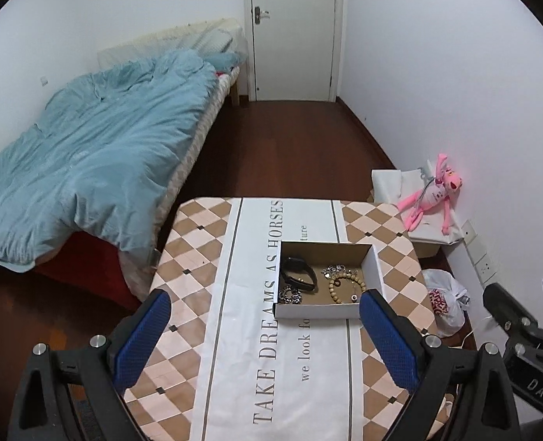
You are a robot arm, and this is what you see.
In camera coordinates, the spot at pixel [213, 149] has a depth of 160.8 cm.
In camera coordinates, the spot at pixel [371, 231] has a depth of 52.2 cm.
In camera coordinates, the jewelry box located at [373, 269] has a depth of 39.2 cm.
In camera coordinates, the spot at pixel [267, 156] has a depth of 153.5 cm.
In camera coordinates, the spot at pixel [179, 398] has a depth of 28.2 cm.
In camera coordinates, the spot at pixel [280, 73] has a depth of 206.8 cm.
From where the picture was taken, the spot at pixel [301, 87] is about 219.2 cm away.
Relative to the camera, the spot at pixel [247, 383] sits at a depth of 30.9 cm.
